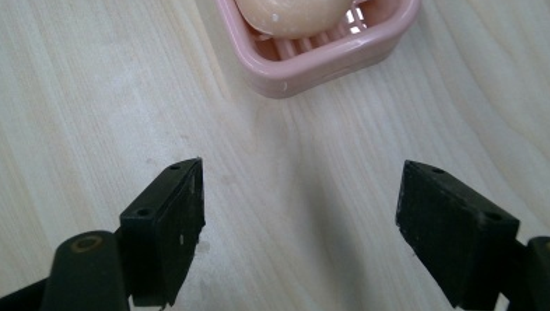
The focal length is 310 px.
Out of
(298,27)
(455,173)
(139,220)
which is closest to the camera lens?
(139,220)

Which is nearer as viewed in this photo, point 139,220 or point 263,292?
point 139,220

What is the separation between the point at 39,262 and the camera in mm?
169

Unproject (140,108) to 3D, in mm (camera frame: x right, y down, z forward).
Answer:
(-74, -26, 166)

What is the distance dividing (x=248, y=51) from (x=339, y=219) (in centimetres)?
9.5

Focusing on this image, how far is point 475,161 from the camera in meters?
0.16

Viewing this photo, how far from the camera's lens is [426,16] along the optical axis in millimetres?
159

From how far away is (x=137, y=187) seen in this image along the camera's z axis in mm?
166

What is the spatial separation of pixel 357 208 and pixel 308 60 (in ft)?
0.26

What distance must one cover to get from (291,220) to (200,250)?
0.171 feet

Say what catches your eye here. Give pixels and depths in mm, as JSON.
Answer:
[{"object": "dish", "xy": [339, 53], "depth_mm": 129}]

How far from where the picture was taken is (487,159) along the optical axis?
157mm

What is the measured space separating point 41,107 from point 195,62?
9.2 cm

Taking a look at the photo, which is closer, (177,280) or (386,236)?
(177,280)

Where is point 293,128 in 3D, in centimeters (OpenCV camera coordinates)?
(1.0, -1.4, 16.1)

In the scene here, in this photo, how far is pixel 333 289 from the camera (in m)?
0.16

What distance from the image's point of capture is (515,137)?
0.16 metres

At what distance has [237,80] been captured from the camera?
0.16 meters
